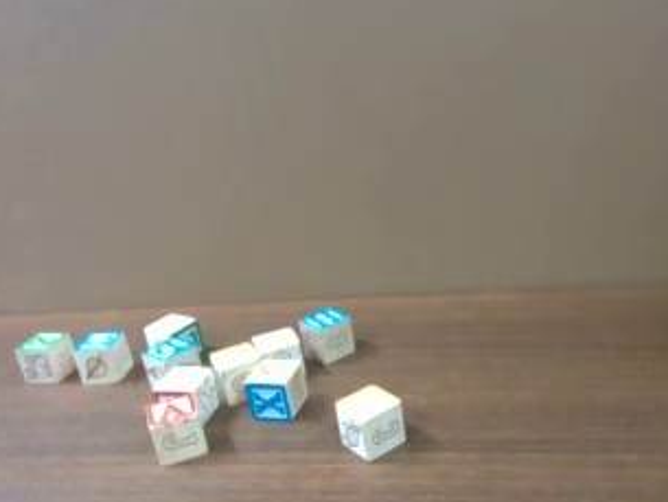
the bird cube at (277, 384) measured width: 1.6 inches.
